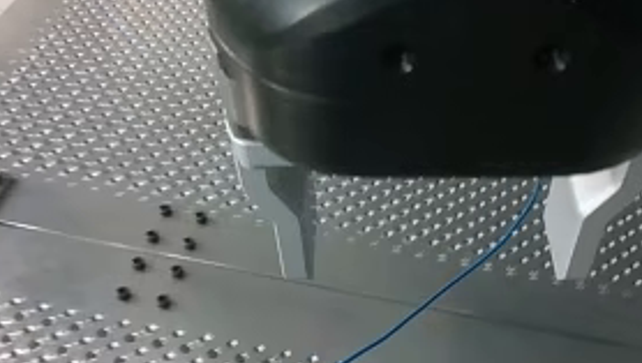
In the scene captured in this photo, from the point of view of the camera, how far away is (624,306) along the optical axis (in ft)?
1.851

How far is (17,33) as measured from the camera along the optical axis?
2.521ft

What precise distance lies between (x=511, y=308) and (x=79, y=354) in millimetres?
328

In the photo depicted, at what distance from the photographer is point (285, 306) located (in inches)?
21.33

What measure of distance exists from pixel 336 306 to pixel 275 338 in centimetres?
5.6

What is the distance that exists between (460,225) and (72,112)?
376 millimetres

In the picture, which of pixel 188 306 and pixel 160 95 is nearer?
pixel 188 306

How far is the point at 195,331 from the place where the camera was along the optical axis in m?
0.519

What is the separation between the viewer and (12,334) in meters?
0.509

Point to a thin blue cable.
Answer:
[368, 345]

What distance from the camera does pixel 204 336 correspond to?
20.41 inches

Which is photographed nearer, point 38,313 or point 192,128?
point 38,313

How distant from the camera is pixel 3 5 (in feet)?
6.449

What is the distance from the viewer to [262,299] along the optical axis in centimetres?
54.5

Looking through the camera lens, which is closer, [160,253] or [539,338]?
[539,338]

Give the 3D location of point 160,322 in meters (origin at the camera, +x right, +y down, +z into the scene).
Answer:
(-0.118, 0.104, 0.524)

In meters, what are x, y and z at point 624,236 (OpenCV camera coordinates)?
(0.278, 0.050, 0.624)

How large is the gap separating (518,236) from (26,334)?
15.82 inches
